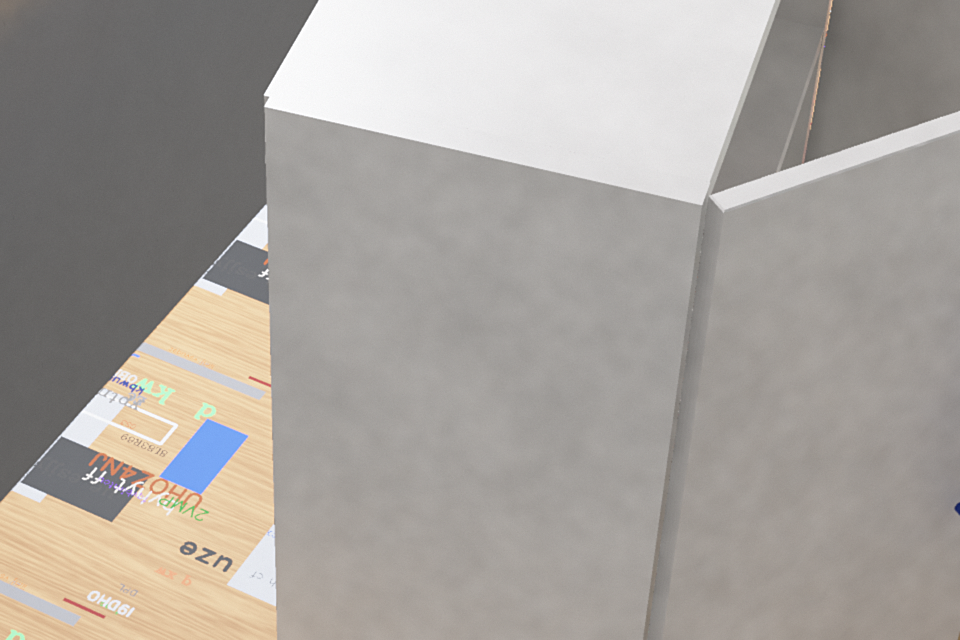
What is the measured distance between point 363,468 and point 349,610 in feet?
0.42

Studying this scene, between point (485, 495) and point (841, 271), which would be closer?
point (841, 271)

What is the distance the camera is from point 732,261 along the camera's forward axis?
124.8 centimetres

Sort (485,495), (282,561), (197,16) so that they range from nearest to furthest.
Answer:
1. (485,495)
2. (282,561)
3. (197,16)

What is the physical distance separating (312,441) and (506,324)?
16.6 centimetres

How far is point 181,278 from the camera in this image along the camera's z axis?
234.0cm

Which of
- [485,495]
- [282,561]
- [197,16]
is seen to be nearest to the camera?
[485,495]

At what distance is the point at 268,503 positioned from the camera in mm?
1730

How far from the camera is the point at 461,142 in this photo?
4.092 ft

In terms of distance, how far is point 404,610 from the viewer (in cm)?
149.9

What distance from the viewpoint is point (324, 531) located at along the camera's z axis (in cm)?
147.1

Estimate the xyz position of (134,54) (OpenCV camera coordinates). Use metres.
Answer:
(-0.287, -0.221, 2.101)

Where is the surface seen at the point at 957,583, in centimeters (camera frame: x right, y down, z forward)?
(29.8, 16.4, 157.6)

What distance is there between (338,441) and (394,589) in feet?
0.40

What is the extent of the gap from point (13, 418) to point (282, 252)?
2.842ft

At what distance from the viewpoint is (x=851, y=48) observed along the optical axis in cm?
170.9

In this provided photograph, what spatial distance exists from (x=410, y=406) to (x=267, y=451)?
40.5 centimetres

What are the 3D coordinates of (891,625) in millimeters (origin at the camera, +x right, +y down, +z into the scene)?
(256, 190, 1569)

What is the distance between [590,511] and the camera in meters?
1.39

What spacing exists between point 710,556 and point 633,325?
0.19 meters

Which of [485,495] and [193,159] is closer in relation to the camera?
[485,495]

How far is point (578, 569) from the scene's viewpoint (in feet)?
4.68
